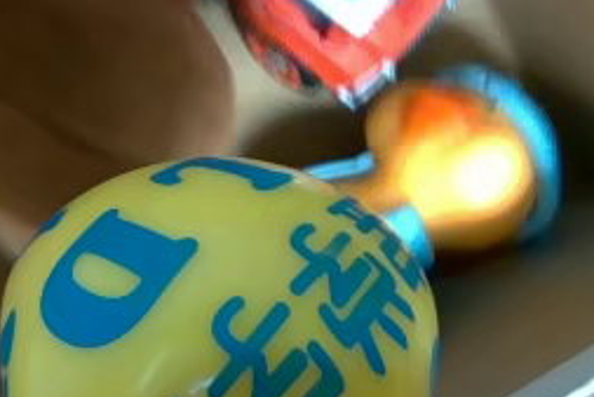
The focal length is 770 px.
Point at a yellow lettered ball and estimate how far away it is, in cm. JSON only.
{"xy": [224, 330], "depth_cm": 6.4}
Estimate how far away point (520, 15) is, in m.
0.23
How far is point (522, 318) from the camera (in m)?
0.19
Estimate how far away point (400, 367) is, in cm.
6.8
